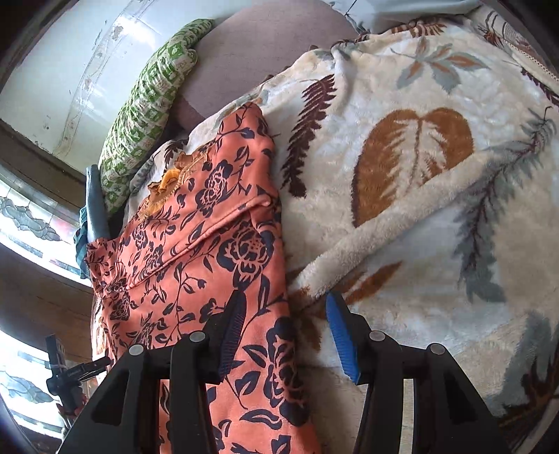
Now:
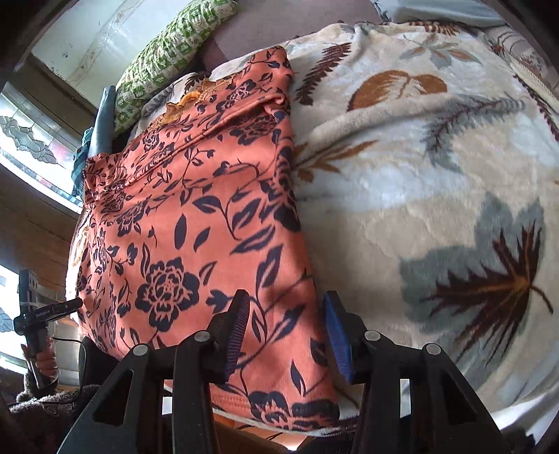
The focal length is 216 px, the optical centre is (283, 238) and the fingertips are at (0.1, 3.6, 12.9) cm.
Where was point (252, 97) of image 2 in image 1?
[232, 201]
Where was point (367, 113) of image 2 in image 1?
[382, 229]
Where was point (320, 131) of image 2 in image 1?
[323, 269]
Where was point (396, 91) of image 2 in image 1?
[409, 152]
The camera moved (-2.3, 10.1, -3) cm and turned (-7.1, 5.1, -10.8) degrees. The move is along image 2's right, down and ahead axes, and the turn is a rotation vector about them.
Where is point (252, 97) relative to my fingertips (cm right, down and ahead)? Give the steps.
In image 1: (232, 201)
Lens distortion: too large to triangulate
Depth ≈ 22.6 cm
Right of the camera ≈ -3.8 cm
Down from the camera ≈ -17.7 cm
Offset = (right, down, depth) - fingertips = (-3.8, -17.7, 22.6) - (0.1, 3.6, 12.9) = (-3.9, -21.3, 9.7) cm
Between the fingers? no
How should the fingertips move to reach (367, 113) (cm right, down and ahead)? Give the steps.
In image 1: (382, 229)
Lens distortion: too large to triangulate
Depth ≈ 16.1 cm
Right of the camera ≈ 7.6 cm
Down from the camera ≈ -11.4 cm
Offset = (right, down, depth) - fingertips = (7.6, -11.4, 16.1) - (0.1, 3.6, 12.9) = (7.5, -15.0, 3.2) cm
Between the fingers? no
